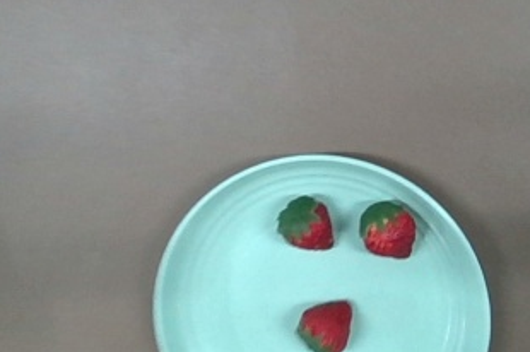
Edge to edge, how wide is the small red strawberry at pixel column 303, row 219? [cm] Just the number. 3.1
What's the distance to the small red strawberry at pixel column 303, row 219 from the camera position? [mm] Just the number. 382
